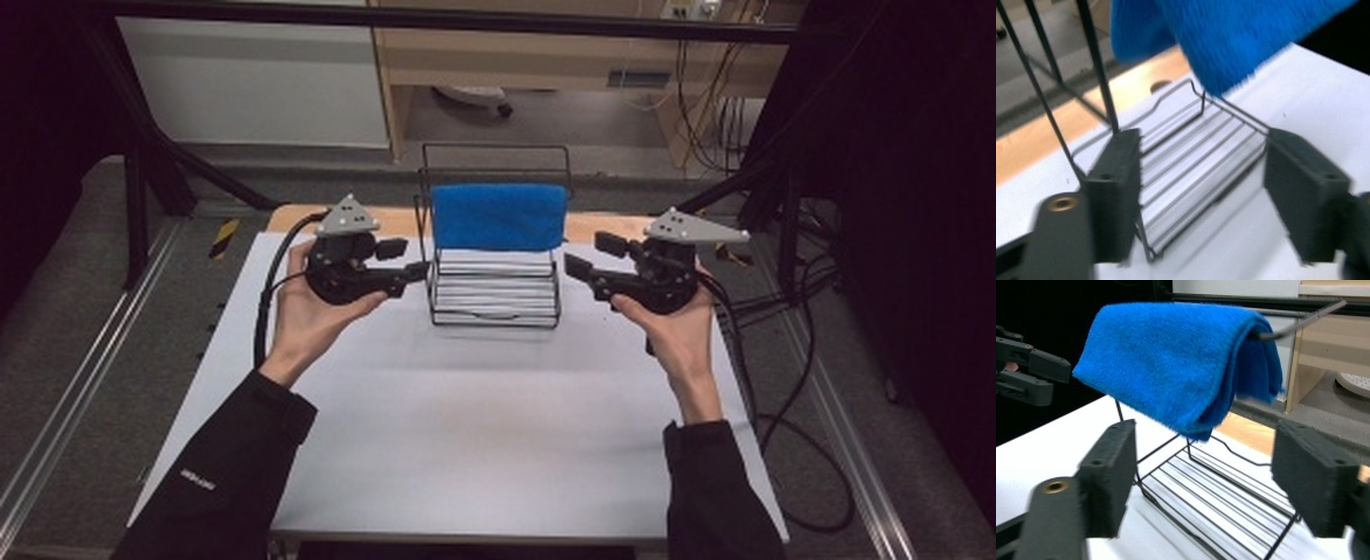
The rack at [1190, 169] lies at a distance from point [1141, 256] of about 12 cm.
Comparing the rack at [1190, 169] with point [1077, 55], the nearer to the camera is the rack at [1190, 169].
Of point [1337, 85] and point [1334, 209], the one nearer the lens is point [1334, 209].
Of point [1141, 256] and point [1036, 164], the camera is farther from point [1036, 164].
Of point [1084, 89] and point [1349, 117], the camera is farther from point [1084, 89].
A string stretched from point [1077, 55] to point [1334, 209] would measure 174 cm.
